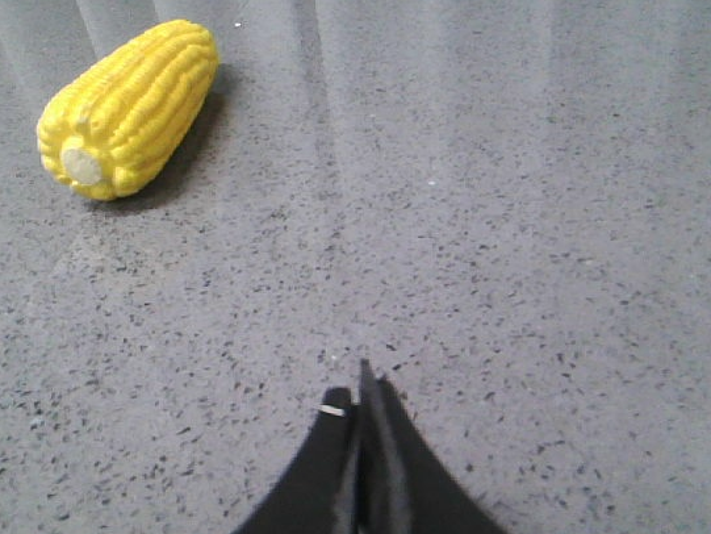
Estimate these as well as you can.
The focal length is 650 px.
Prompt: Point (263, 296) is how far from point (67, 179) (millimetres)?
Response: 112 millimeters.

Prompt: Estimate depth: point (203, 91). I need it in millimetres.
Response: 342 millimeters.

Prompt: Judging by depth only, is point (67, 179) nearer to the viewer than point (706, 218)?
Response: No.

Prompt: camera distance: point (530, 192) less than point (263, 296)?
Response: No.

Prompt: Report the depth value at point (559, 433). I need it in millimetres.
Response: 166 millimeters.

Prompt: From point (130, 295), how far is point (559, 433) (millimetres)?
Response: 151 millimeters.

